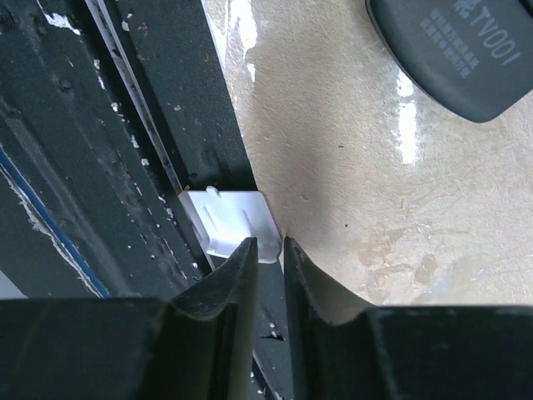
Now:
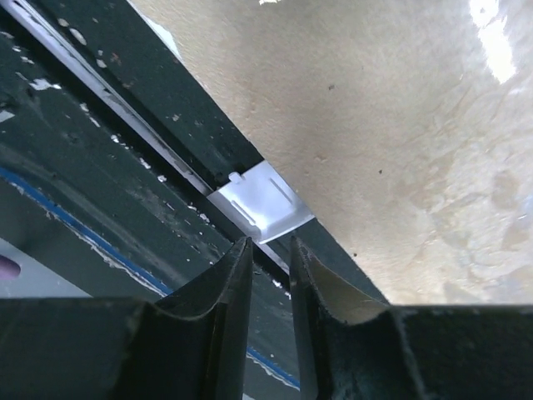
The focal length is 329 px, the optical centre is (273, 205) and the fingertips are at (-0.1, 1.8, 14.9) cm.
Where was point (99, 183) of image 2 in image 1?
[68, 141]
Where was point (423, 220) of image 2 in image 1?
[360, 273]
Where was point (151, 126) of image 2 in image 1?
[148, 105]
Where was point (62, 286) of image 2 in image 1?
out of view
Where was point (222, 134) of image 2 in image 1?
[216, 141]
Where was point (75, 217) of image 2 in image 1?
[14, 164]
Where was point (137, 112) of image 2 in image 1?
[140, 86]
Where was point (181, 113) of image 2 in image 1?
[185, 106]
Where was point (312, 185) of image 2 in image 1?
[285, 217]
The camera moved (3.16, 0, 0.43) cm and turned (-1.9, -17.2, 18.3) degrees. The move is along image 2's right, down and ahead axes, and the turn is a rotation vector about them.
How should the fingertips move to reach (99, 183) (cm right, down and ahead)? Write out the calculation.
In image 1: (68, 141)
Lens distortion: small
Without the rotation = (68, 141) rotated by (1.9, 17.2, -18.3) degrees = (175, 184)
Shift in x = 175 − 99 = 76 px
Pixels from centre = 175 − 273 = -98 px
Depth = (focal length × move right − pixels from centre × move ahead) / shift = (329 × 3.16 − (-98) × 0.43) / 76 = (1039.64 − (-42.14)) / 76 = 1081.78 / 76 = 14.2 cm
Right of the camera = (x − centre x) × depth / focal length = (99 − 273) × 14.2 / 329 = -7.5 cm
Down from the camera = (y − centre y) × depth / focal length = (183 − 205) × 14.2 / 329 = -0.9 cm
From the fingertips = (right, down, depth) − fingertips = (-7.5, -0.9, 14.2) − (-0.1, 1.8, 14.9) = (-7.4, -2.7, -0.7) cm
Is that point where the fingertips would close? no
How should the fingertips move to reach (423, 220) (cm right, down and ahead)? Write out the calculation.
In image 1: (360, 273)
Lens distortion: small
Without the rotation = (360, 273) rotated by (1.9, 17.2, -18.3) degrees = (495, 219)
Shift in x = 495 − 423 = 72 px
Pixels from centre = 495 − 273 = 222 px
Depth = (focal length × move right − pixels from centre × move ahead) / shift = (329 × 3.16 − 222 × 0.43) / 72 = (1039.64 − 95.46) / 72 = 944.18 / 72 = 13.1 cm
Right of the camera = (x − centre x) × depth / focal length = (423 − 273) × 13.1 / 329 = 6.0 cm
Down from the camera = (y − centre y) × depth / focal length = (220 − 205) × 13.1 / 329 = 0.6 cm
From the fingertips = (right, down, depth) − fingertips = (6.0, 0.6, 13.1) − (-0.1, 1.8, 14.9) = (6.1, -1.2, -1.8) cm
Is that point where the fingertips would close? no
